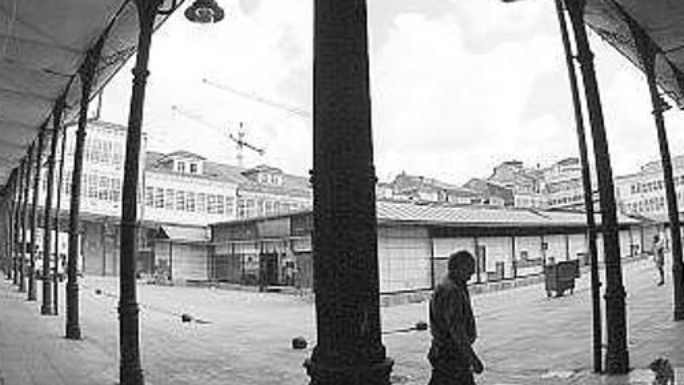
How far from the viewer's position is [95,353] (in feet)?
34.3

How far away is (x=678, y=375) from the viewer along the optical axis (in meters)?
6.46

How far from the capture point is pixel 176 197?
5412 cm

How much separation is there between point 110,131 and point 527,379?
179 ft

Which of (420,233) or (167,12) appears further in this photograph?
(420,233)

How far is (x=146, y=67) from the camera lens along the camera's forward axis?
334 inches

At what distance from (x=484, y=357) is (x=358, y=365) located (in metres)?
6.57

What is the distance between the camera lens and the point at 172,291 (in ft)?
102

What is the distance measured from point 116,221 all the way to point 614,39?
122 feet

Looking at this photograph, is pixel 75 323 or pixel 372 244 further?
pixel 75 323

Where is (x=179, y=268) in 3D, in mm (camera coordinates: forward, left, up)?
(39585, 9872, -4608)

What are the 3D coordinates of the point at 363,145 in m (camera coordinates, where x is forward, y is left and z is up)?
(3.58, -0.12, 0.27)

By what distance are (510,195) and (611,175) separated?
6026 centimetres

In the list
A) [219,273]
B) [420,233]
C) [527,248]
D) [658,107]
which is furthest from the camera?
[219,273]

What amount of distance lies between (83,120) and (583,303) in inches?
485

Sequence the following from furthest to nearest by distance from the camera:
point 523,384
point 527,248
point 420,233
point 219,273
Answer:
point 219,273 → point 527,248 → point 420,233 → point 523,384

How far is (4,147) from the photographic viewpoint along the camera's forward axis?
23935mm

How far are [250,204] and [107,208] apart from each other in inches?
513

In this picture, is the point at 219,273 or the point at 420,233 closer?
the point at 420,233

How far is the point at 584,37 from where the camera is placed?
24.9ft

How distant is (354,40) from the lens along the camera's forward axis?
364cm

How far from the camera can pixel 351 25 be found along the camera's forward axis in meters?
3.64

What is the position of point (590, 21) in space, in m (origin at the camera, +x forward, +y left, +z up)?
(11.08, -4.45, 3.06)
